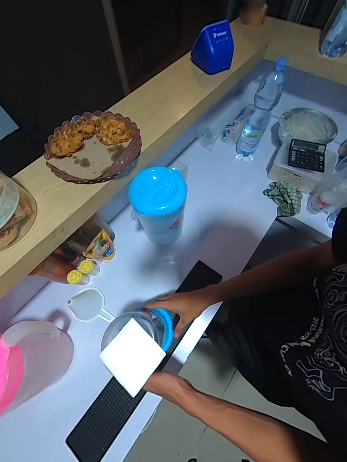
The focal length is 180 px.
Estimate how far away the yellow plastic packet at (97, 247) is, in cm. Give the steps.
Opposite edges: (107, 233), (86, 257)
Real size ≈ 10.7 cm
Size in the image = √((107 - 86)² + (257 - 233)²) = 32 px
Depth = focal length · real size / size in the image = 180 · 10.7 / 32 = 60.2 cm
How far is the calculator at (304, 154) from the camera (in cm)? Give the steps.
Opposite edges: (288, 153), (324, 160)
Real size ≈ 14.3 cm
Size in the image = √((324 - 288)² + (160 - 153)²) = 37 px
Depth = focal length · real size / size in the image = 180 · 14.3 / 37 = 69.6 cm
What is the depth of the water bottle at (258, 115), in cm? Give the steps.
Opposite edges: (284, 58), (240, 159)
Real size ≈ 43.1 cm
Size in the image = √((284 - 240)² + (159 - 58)²) = 110 px
Depth = focal length · real size / size in the image = 180 · 43.1 / 110 = 70.5 cm
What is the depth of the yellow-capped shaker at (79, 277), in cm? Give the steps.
Opposite edges: (66, 276), (90, 278)
Real size ≈ 7.7 cm
Size in the image = √((90 - 66)² + (278 - 276)²) = 24 px
Depth = focal length · real size / size in the image = 180 · 7.7 / 24 = 57.8 cm
